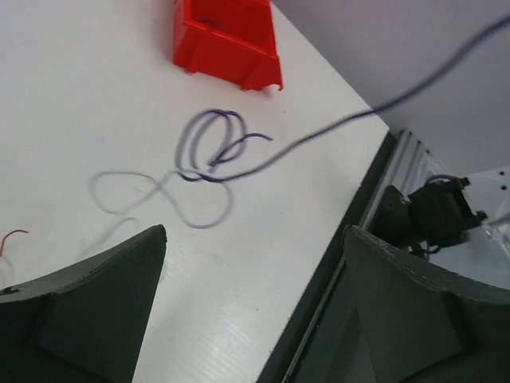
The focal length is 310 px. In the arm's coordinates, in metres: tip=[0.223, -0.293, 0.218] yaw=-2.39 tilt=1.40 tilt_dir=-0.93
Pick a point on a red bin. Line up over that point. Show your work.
Red bin: at (224, 37)
Spot straight below the gripper: (153, 297)
Offset right in the image ≈ 0.024 m
Offset up in the image ≈ 0.310 m
Image right, in the arm's axes = (cos(yaw), sin(yaw)) = (cos(-2.39), sin(-2.39)) = (-0.731, -0.683)
Image up, in the arm's axes = (-sin(yaw), cos(yaw)) = (0.683, -0.731)
Move = offset right × image right + offset up × image up = 0.024 × (-0.731, -0.683) + 0.310 × (0.683, -0.731) = (0.194, -0.243) m
Target = tip + move = (0.223, -0.293) + (0.194, -0.243) = (0.417, -0.536) m
Distance to move = √(0.194² + (-0.243)²) = 0.311 m
Lined up before moving (within 0.02 m)? 0.311 ≥ 0.02, so no
